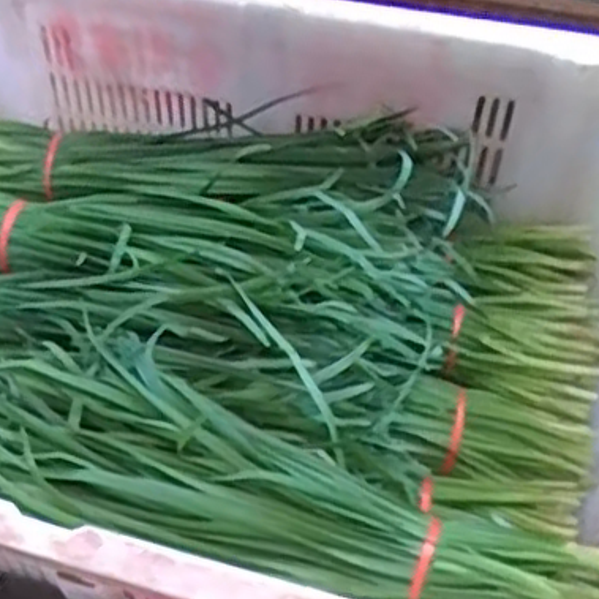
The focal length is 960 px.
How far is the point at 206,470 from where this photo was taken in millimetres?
620

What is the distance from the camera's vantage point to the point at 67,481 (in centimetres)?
61.5

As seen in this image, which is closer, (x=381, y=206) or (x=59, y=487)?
(x=59, y=487)

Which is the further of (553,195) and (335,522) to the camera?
(553,195)

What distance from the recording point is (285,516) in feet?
1.983

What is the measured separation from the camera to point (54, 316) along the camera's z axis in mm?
744

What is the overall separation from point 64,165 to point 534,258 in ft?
1.345

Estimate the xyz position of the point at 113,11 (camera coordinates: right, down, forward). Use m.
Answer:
(-0.153, -0.236, 0.774)

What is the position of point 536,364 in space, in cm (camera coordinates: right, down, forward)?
(17.6, 4.9, 74.5)

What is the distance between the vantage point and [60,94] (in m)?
0.860

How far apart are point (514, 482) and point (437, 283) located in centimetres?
15.8

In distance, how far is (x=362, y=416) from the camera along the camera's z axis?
27.08 inches

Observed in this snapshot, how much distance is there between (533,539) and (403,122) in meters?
0.346

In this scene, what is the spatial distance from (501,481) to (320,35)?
0.360 m

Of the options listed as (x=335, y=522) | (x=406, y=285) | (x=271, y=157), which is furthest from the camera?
(x=271, y=157)

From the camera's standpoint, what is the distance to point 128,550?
0.470m

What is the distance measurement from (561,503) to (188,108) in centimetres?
44.1

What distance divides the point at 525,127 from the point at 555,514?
0.297m

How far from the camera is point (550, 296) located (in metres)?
0.776

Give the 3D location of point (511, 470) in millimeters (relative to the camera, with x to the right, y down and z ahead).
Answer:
(149, 121, 705)

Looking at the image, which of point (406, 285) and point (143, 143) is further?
point (143, 143)

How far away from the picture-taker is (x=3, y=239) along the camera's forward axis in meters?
0.802

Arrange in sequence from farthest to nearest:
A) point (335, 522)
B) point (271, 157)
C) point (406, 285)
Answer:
point (271, 157) → point (406, 285) → point (335, 522)
